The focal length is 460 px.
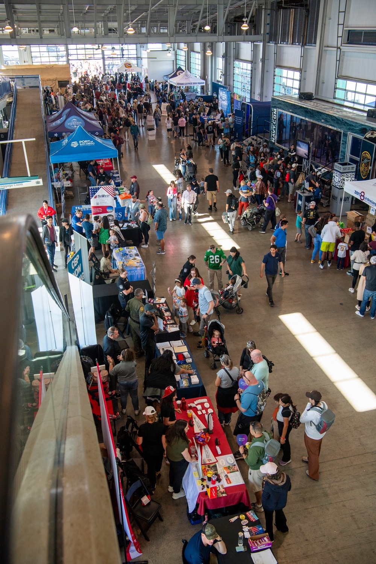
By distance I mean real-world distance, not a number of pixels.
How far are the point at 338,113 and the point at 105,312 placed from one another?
11586 mm

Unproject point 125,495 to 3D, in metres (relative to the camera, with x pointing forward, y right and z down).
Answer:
(5.06, -0.69, 2.35)

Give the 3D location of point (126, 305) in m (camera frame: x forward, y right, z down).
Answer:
(8.33, -1.12, 0.43)

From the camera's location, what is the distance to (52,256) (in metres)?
11.0

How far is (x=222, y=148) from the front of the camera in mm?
20297

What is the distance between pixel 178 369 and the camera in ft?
21.9

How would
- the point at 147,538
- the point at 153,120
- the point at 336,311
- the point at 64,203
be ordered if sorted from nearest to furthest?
the point at 147,538, the point at 336,311, the point at 64,203, the point at 153,120

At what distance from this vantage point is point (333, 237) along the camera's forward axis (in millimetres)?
10812

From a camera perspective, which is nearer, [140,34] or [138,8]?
[140,34]

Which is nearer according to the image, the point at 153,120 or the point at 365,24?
the point at 365,24

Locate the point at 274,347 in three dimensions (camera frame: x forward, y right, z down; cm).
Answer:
(832, 157, 118)

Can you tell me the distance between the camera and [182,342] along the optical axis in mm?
7520

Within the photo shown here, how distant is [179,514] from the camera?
529 cm

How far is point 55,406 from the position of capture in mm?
1614

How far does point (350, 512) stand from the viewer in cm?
527

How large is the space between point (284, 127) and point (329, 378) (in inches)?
583

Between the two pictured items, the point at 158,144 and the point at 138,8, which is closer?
the point at 158,144

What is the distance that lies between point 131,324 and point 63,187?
8.98 metres

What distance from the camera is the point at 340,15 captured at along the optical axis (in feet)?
58.0

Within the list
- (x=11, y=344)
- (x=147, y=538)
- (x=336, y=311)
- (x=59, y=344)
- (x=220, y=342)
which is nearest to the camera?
(x=11, y=344)

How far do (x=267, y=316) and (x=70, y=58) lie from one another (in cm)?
6090

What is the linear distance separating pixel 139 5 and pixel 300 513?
2930 centimetres

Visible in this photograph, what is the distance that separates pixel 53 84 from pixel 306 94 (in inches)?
1065
